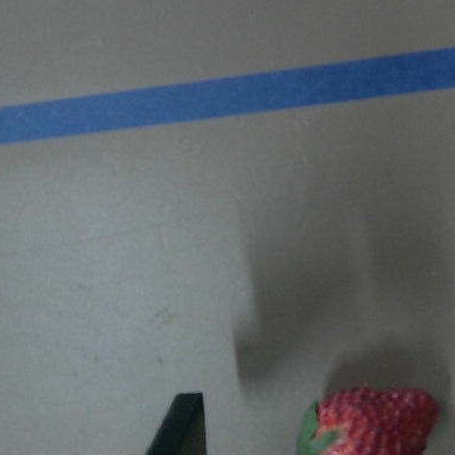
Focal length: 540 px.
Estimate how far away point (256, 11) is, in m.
0.139
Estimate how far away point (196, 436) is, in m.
0.137
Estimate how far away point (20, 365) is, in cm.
16.6
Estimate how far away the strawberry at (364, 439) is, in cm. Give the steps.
Real size ≈ 3.4 cm
Edges: (299, 439), (426, 439)
Size in pixels = 426 - 299 = 127 px
Depth = focal length · real size / size in pixels = 540 · 3.4 / 127 = 14.5 cm
